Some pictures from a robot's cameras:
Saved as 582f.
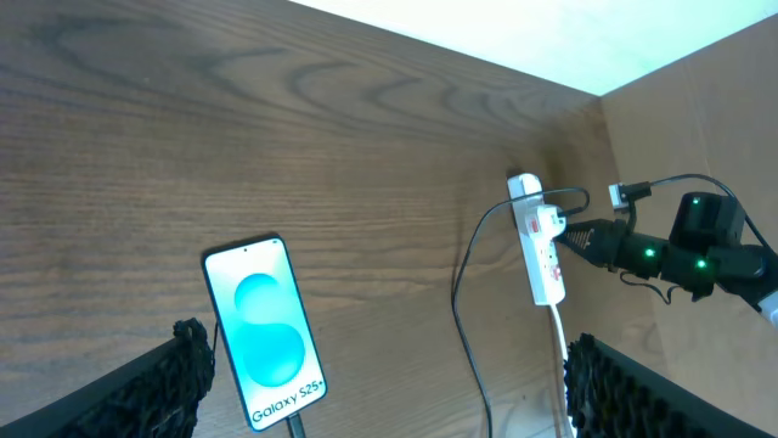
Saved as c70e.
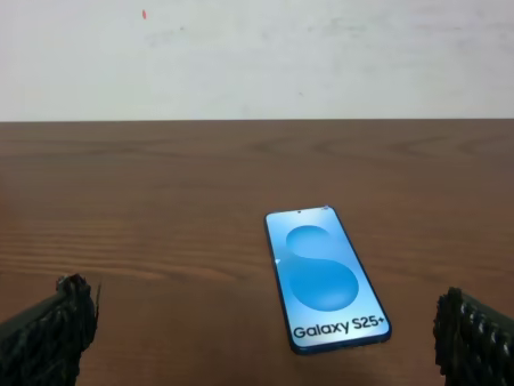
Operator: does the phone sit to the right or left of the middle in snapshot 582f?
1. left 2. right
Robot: 1
